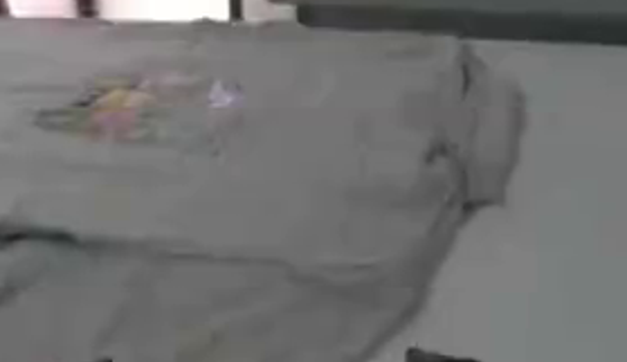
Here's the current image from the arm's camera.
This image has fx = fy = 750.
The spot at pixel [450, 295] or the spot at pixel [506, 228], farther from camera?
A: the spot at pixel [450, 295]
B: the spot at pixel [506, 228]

B: the spot at pixel [506, 228]

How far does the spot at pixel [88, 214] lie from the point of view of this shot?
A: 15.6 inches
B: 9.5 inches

A: 15.6 inches

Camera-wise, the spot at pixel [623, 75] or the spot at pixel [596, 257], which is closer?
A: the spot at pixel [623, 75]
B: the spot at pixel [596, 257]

B: the spot at pixel [596, 257]

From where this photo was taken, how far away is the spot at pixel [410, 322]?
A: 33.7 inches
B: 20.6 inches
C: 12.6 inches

C: 12.6 inches

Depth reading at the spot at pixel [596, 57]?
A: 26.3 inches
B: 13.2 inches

A: 26.3 inches

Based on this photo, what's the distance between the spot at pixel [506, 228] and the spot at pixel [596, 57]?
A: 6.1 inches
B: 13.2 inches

B: 13.2 inches

